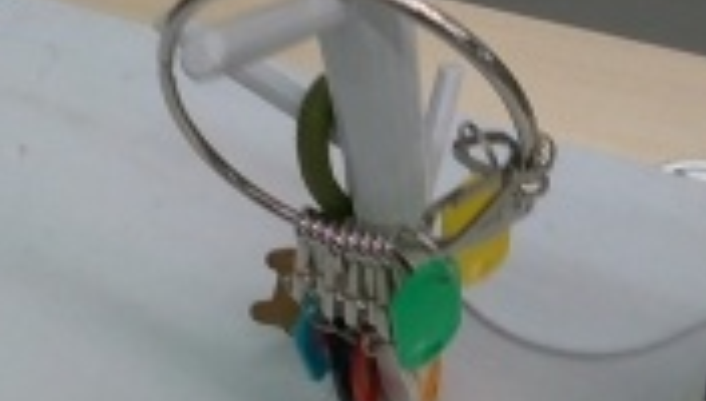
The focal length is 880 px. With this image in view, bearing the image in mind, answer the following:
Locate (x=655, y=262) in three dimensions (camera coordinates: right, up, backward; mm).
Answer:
(108, -23, -340)

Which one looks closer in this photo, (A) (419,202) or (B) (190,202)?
(A) (419,202)

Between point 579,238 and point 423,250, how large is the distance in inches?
5.89

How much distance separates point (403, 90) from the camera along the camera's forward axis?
187 mm

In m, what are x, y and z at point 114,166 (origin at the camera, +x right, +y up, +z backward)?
(-0.110, 0.016, -0.391)

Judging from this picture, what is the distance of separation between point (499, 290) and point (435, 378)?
0.160 ft

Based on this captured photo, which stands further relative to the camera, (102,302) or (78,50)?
(78,50)

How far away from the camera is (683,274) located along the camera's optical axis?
13.24 inches

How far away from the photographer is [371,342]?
0.254 metres

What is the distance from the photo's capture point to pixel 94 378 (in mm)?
331

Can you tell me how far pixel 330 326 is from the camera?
10.28 inches

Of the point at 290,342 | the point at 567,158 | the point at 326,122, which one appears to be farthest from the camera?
the point at 567,158

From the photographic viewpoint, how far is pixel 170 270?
357 mm

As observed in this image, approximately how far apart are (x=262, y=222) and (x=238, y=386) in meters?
0.073

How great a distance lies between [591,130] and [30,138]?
25.7 cm

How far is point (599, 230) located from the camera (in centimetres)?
35.0

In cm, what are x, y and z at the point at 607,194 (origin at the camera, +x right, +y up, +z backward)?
(9.6, 0.2, -35.8)

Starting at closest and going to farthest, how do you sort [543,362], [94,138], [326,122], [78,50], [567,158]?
[326,122]
[543,362]
[567,158]
[94,138]
[78,50]

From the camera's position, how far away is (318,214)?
0.227 m

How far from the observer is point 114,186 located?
15.12 inches

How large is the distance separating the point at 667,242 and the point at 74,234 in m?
0.238

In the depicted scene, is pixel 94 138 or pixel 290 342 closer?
pixel 290 342

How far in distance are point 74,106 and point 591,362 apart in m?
0.261
